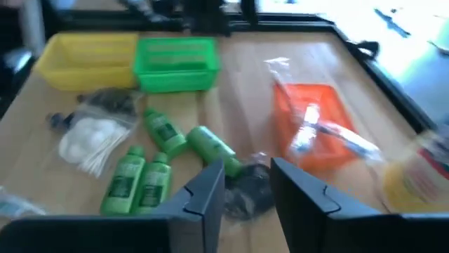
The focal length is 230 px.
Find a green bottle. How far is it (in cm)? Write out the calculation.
Location: (209, 147)
Edge pixels: (191, 130), (238, 173)
Size in the image = √((238 − 191)² + (173 − 130)²) = 64 px
Physical size ≈ 9.7 cm
Distance = focal length × physical size ÷ size in the image = 230 × 9.7 ÷ 64 = 34.9 cm
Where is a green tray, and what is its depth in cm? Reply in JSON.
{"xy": [177, 64], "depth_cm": 48.3}
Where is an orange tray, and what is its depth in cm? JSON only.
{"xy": [313, 92], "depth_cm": 40.5}
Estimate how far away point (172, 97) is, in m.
0.425
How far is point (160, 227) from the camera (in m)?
0.034
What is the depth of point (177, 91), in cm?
43.5
